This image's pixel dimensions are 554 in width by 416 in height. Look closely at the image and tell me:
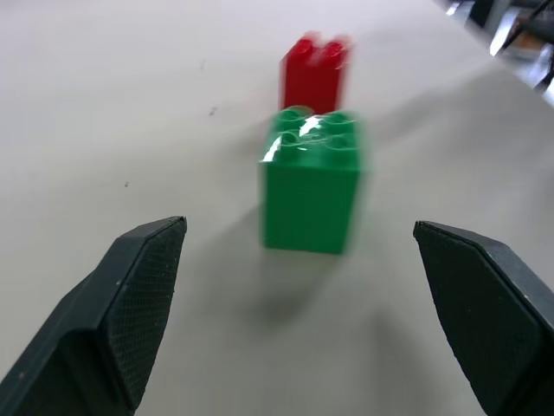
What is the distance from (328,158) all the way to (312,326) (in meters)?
0.052

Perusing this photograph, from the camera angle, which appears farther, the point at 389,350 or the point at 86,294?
the point at 389,350

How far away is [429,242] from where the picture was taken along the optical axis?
9.5cm

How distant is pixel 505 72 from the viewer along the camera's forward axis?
25.6cm

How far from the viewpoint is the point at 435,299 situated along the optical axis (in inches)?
3.54

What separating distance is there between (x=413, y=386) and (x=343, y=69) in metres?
0.147

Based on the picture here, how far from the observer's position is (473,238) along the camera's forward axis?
78 mm

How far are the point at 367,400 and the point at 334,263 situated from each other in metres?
0.047

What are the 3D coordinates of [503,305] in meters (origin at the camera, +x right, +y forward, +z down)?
(0.043, 0.064, 0.018)

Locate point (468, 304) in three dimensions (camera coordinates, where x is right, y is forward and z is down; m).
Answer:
(0.042, 0.074, 0.021)

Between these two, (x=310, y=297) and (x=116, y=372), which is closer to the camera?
(x=116, y=372)

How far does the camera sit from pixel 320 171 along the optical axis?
107 mm

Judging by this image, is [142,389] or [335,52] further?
[335,52]

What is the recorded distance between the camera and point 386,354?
0.094 meters

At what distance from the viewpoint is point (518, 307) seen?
61mm

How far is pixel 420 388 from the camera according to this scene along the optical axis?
84 millimetres

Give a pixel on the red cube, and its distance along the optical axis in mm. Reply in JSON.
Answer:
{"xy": [315, 72], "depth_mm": 176}

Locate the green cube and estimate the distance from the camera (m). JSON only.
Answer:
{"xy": [312, 179], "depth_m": 0.109}

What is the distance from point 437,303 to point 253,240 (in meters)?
0.068
